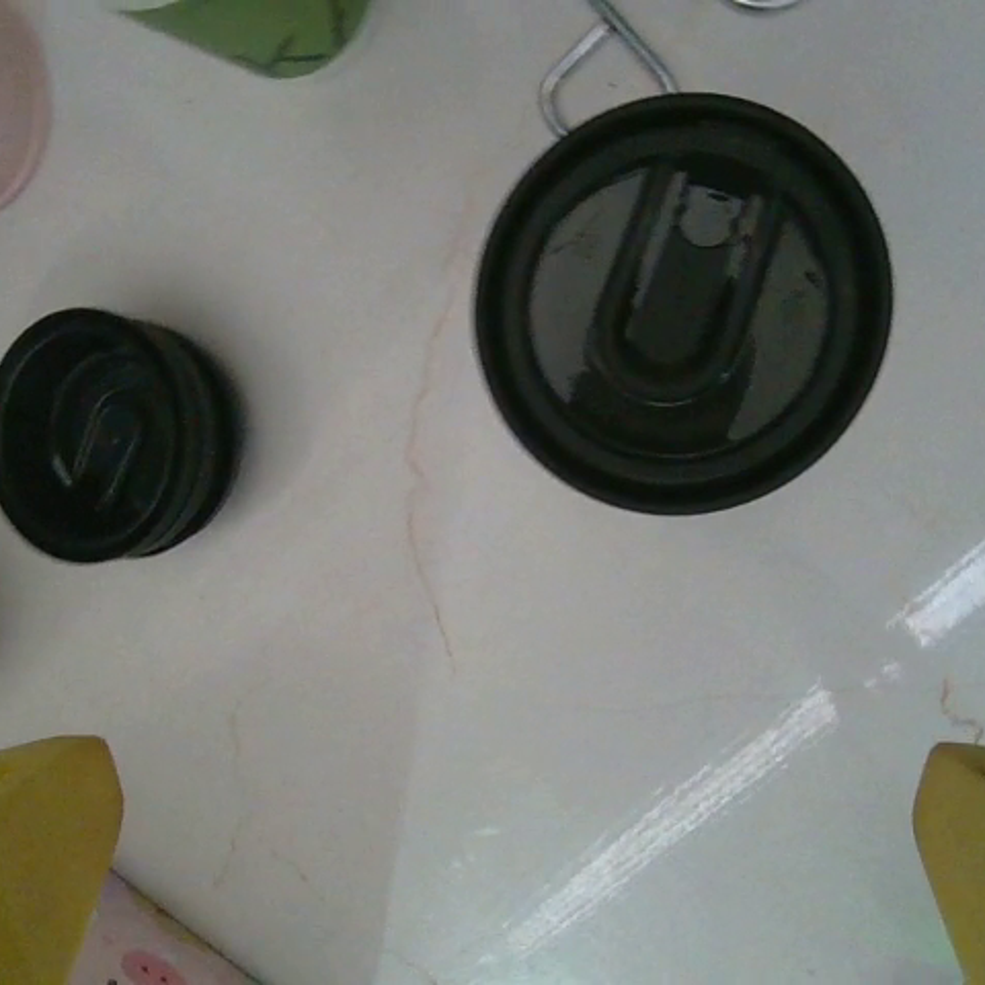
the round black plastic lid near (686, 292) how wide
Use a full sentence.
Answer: A grasp on the round black plastic lid near (686, 292) requires a jaw opening of about 8.6cm.
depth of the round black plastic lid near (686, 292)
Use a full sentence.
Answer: The round black plastic lid near (686, 292) sits 16.0cm from the camera.
